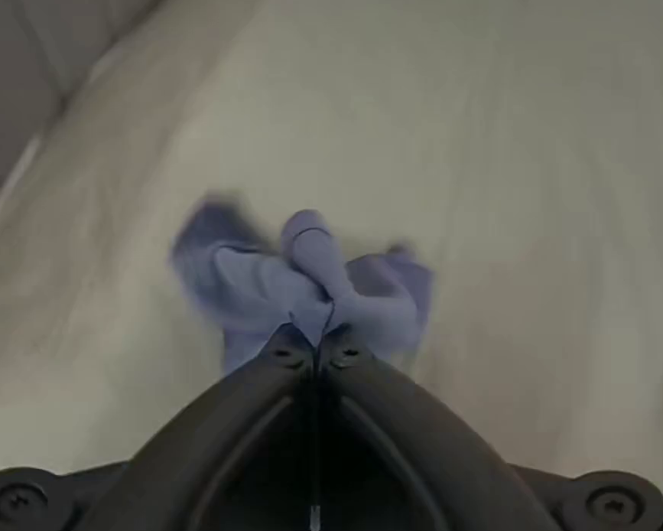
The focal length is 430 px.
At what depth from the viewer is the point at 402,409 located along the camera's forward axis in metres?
0.082

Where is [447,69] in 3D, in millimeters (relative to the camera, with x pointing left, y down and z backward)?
(-162, -259, -533)

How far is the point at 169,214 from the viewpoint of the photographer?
45.3 centimetres

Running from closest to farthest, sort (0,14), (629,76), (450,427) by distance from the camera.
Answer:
(450,427) → (0,14) → (629,76)

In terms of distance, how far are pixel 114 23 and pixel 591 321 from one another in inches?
29.94

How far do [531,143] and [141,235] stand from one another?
0.461 metres

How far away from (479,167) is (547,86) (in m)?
0.192

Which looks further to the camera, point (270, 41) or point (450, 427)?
point (270, 41)

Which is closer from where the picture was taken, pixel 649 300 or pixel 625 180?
pixel 649 300

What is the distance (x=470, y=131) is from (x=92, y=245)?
1.497 feet

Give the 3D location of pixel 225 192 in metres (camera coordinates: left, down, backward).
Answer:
(0.117, -0.077, -0.464)

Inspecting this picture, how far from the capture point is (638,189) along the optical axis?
435 mm

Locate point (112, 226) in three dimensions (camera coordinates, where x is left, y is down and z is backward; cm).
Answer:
(24.4, -3.3, -45.0)

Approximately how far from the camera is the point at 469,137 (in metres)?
0.481

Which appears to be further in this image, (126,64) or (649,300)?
(126,64)

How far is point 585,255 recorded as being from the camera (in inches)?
16.09

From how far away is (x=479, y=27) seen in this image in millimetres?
573

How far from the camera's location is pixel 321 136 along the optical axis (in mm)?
492

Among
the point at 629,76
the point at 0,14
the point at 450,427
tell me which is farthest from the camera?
the point at 629,76

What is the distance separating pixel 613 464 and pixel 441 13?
2.133 ft

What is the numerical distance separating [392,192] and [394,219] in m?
0.033

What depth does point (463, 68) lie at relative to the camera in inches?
20.98

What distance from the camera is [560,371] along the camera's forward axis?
0.365 metres
